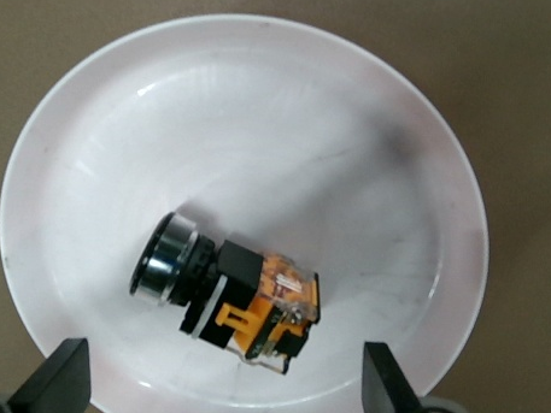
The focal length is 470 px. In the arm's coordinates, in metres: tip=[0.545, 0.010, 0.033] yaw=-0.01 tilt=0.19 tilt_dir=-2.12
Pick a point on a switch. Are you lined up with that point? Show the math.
Switch: pixel (234, 296)
Spot straight below the gripper: (232, 344)
Offset right in the picture ≈ 0.002 m
Offset up in the picture ≈ 0.020 m
Picture right, in the arm's axes = (cos(yaw), sin(yaw)) = (cos(-0.01), sin(-0.01)) = (1.000, -0.010)
Picture up, in the arm's axes = (-sin(yaw), cos(yaw)) = (0.010, 1.000)
Move = offset right × picture right + offset up × picture up = 0.002 × (1.000, -0.010) + 0.020 × (0.010, 1.000) = (0.002, 0.020) m
Goal = tip + move = (0.545, 0.010) + (0.002, 0.020) = (0.547, 0.030) m
Distance to move = √(0.002² + 0.020²) = 0.02010 m
Lined up (within 0.02 m)? 0.02010 ≥ 0.02, so no
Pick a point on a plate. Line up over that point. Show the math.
Plate: pixel (355, 134)
Spot straight below the gripper: (232, 344)
Offset right in the picture ≈ 0.044 m
Offset up in the picture ≈ 0.072 m
Picture right, in the arm's axes = (cos(yaw), sin(yaw)) = (cos(-0.01), sin(-0.01)) = (1.000, -0.010)
Picture up, in the arm's axes = (-sin(yaw), cos(yaw)) = (0.010, 1.000)
Move = offset right × picture right + offset up × picture up = 0.044 × (1.000, -0.010) + 0.072 × (0.010, 1.000) = (0.045, 0.072) m
Goal = tip + move = (0.545, 0.010) + (0.045, 0.072) = (0.590, 0.082) m
Distance to move = √(0.045² + 0.072²) = 0.085 m
Already lined up (within 0.02 m)? 0.085 ≥ 0.02, so no
